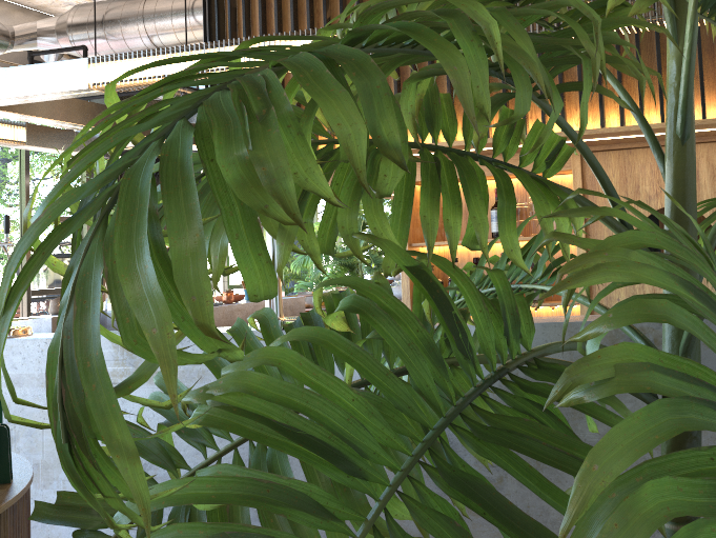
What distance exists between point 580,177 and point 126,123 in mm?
4261

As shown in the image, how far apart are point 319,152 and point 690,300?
0.94 metres

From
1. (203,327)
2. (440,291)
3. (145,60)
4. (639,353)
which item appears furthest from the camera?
(145,60)

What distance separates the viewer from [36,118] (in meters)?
5.30

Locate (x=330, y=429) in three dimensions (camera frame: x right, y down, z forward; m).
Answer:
(-0.04, 0.22, 1.34)

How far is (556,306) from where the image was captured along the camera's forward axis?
537cm

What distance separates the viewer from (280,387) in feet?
4.47

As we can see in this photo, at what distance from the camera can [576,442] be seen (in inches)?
55.5

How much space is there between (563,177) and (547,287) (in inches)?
124

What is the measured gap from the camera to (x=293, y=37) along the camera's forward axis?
1389 millimetres

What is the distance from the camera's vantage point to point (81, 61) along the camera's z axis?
451 cm

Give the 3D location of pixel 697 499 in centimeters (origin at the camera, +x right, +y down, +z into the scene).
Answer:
(31, 21, 84)

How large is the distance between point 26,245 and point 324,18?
14.3 feet

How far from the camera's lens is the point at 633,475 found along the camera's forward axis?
0.90m

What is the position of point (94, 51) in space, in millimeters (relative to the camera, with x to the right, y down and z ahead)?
(-2475, -2061, 9062)

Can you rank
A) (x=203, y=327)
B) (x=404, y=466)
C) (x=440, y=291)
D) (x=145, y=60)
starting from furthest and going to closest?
(x=145, y=60) > (x=440, y=291) > (x=404, y=466) > (x=203, y=327)

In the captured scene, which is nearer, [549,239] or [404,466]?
[549,239]

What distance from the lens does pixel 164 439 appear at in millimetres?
2124

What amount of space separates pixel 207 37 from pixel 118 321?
16.3 ft

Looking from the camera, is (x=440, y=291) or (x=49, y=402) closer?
(x=49, y=402)

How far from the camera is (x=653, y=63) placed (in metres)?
4.51

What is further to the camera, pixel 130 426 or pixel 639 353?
pixel 130 426

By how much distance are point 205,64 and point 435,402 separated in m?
0.61
